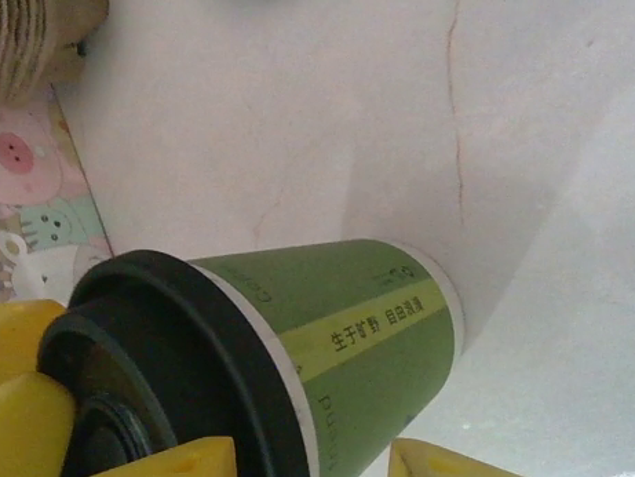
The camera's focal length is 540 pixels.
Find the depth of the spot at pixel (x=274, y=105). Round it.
Roughly 0.23 meters

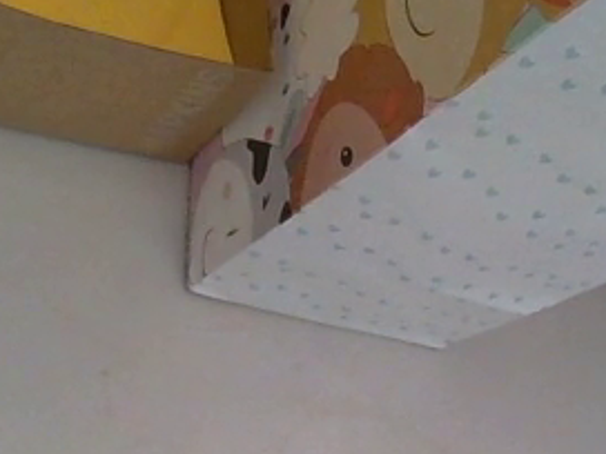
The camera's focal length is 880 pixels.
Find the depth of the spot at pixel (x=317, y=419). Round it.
Roughly 0.30 meters

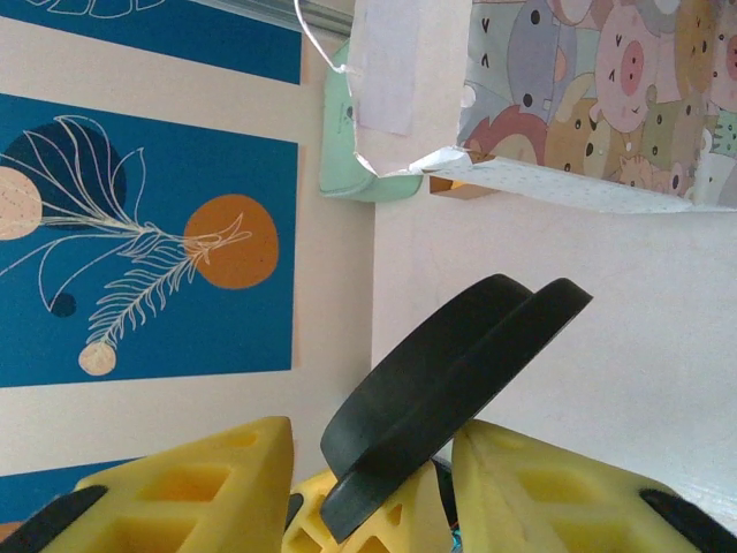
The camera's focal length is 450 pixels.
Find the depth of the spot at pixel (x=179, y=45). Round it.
Roughly 0.73 meters

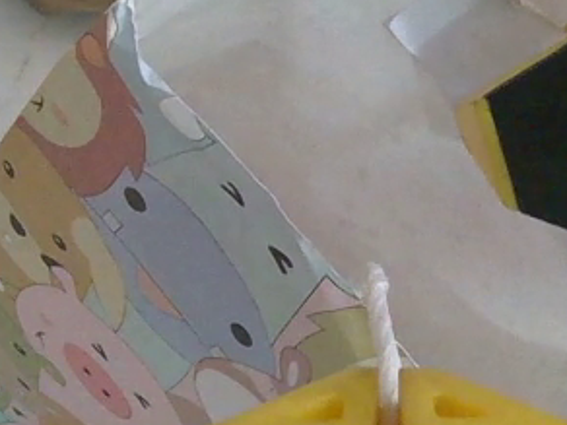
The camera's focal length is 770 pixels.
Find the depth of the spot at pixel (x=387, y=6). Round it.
Roughly 0.22 meters

